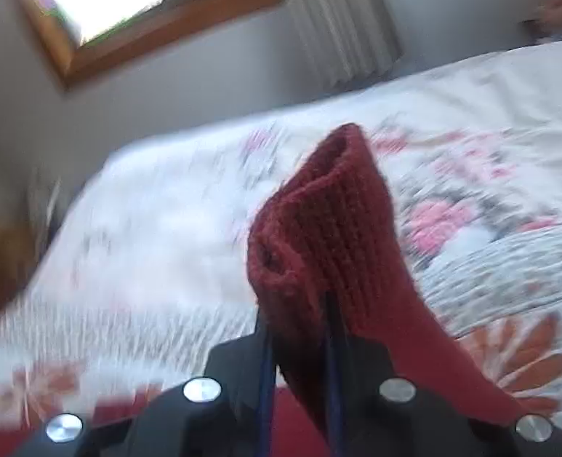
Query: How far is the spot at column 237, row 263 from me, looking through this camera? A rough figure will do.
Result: ~98 cm.
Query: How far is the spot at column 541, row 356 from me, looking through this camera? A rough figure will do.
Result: ~36 cm.
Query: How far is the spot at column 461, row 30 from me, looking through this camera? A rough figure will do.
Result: ~149 cm.
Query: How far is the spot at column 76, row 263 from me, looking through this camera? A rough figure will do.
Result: ~129 cm.
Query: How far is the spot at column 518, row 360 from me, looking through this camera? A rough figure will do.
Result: ~37 cm.
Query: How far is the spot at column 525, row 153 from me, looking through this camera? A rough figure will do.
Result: ~76 cm.
